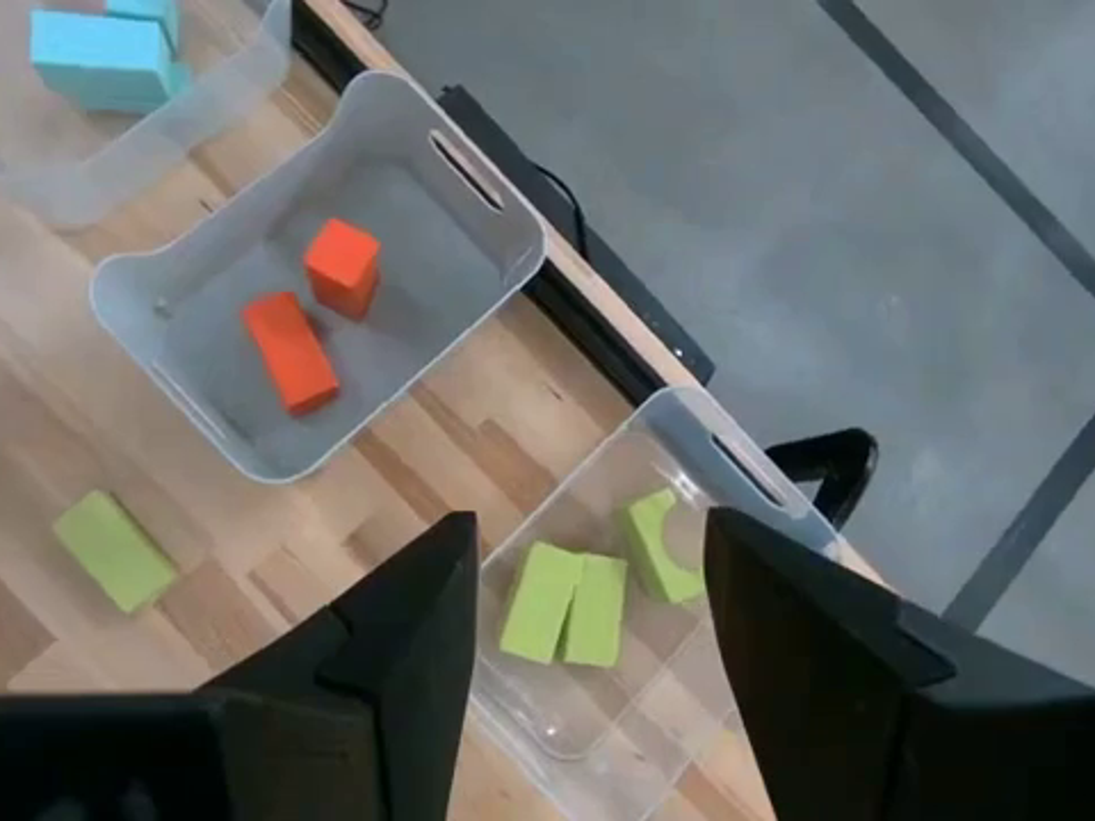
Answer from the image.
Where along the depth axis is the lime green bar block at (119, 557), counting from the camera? 38.8 centimeters
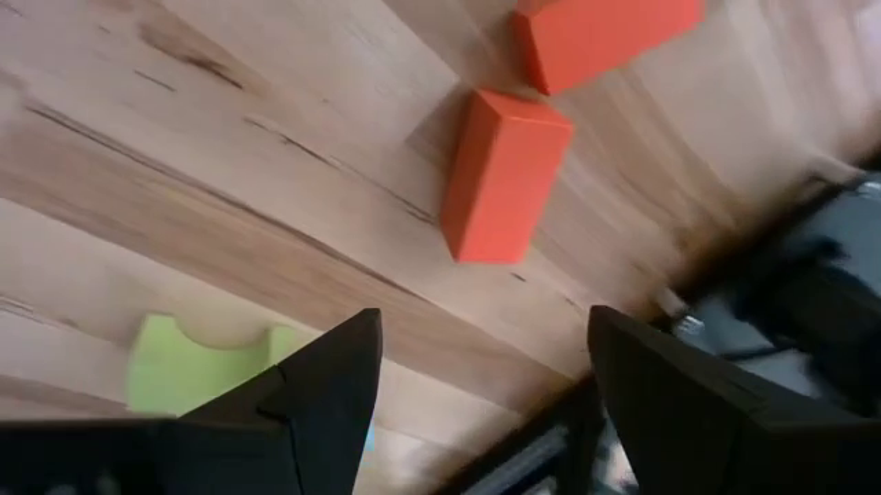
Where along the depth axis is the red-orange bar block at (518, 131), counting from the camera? 14.8 centimeters
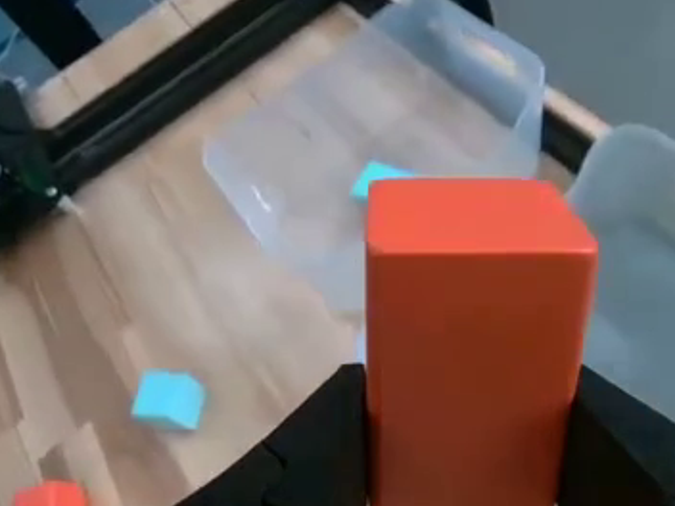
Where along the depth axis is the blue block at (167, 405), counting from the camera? 39.2 centimeters
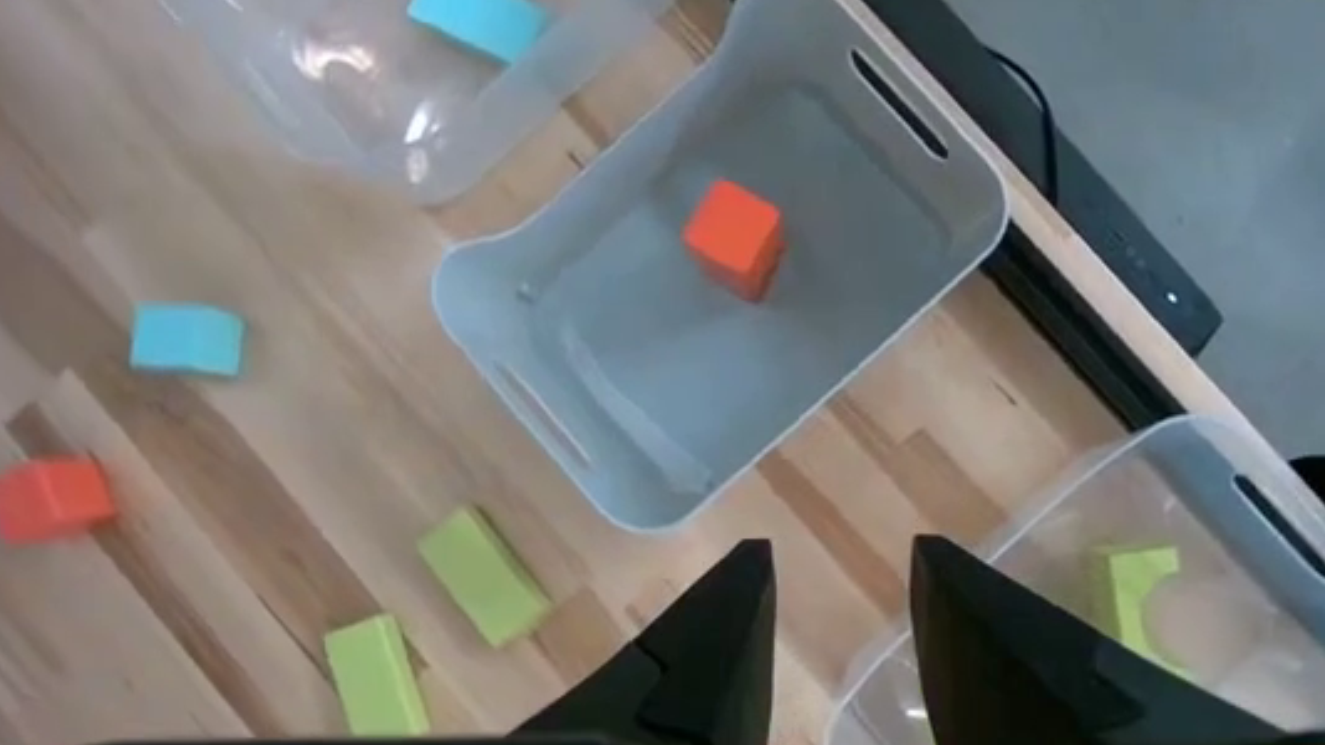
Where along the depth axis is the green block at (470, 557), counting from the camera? 37.7 centimeters
